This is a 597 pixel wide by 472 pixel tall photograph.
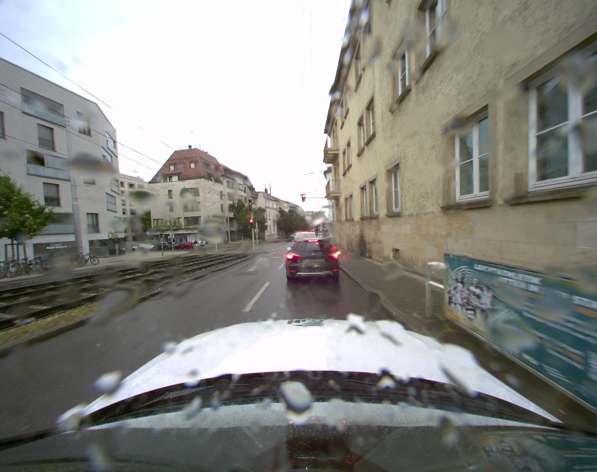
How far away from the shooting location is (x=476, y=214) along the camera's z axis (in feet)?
14.8

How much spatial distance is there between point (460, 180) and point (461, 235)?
55.9 inches

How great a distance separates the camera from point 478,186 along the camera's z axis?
4.74 meters

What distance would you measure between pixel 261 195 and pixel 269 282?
7162cm

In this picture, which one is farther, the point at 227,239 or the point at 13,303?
the point at 227,239

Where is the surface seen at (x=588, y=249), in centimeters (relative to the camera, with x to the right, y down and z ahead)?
(353, 18, 276)

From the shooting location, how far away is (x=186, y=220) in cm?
5070

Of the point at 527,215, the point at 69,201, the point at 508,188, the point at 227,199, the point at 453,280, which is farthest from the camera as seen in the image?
the point at 227,199

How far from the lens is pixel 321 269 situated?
704 centimetres

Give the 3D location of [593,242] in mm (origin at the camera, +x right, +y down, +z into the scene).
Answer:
(3515, 88, 2697)

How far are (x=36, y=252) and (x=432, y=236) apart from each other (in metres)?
33.2

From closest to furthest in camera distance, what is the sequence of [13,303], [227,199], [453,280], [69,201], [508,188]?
[453,280]
[508,188]
[13,303]
[69,201]
[227,199]

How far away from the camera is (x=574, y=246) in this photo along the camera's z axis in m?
2.89

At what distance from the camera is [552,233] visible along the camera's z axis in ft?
10.3

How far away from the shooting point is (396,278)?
21.7ft

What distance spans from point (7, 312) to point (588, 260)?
11255 mm

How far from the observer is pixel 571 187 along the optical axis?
2923 millimetres

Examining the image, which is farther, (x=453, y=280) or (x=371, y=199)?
(x=371, y=199)

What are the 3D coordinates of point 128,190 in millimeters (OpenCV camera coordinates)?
(-54550, -13611, 70117)

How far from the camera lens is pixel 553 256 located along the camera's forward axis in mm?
3140

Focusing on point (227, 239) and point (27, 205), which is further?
point (227, 239)

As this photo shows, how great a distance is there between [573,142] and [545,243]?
139cm

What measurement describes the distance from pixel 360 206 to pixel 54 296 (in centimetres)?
1346
